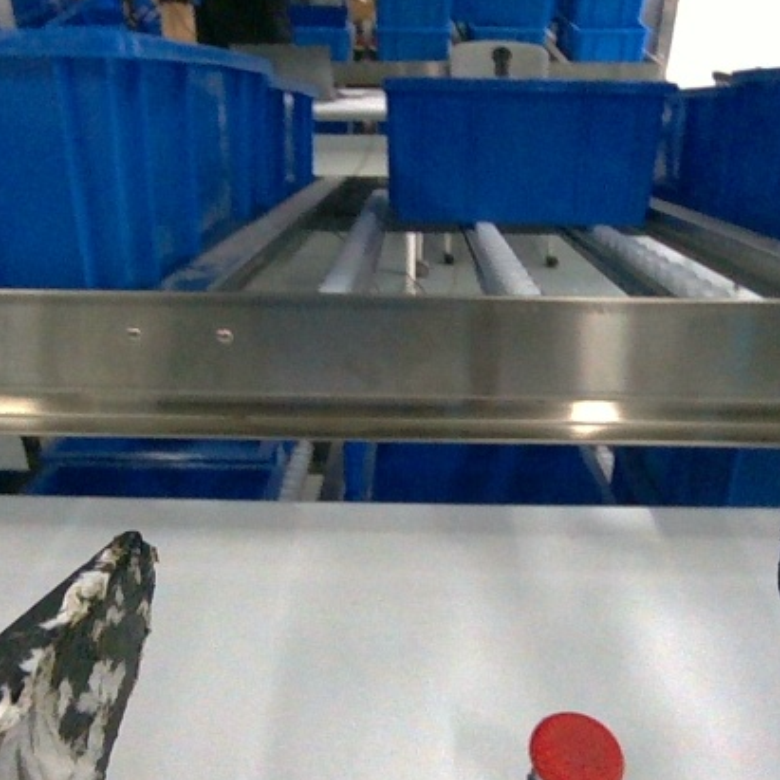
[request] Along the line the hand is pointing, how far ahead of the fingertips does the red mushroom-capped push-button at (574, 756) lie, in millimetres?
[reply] ~113 millimetres.
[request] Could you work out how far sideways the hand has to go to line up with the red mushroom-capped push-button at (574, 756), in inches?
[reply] Right: 2.4 inches.
